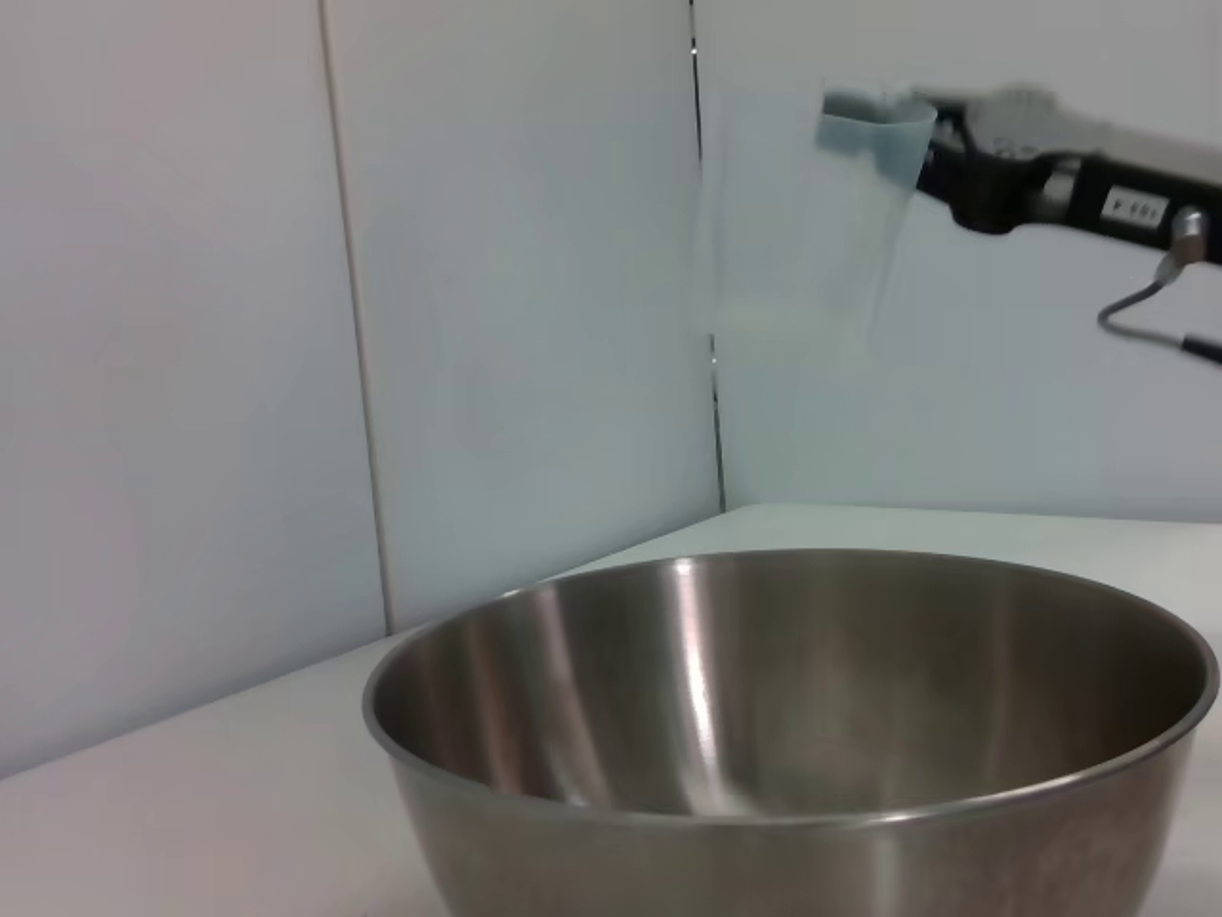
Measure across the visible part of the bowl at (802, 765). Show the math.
True span: about 17.8 cm
Opposite edges: (371, 733), (1192, 733)
Apparent span = 1192 - 371 = 821 px
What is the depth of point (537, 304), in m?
0.80
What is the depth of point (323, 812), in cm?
44.8
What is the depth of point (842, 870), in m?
0.21
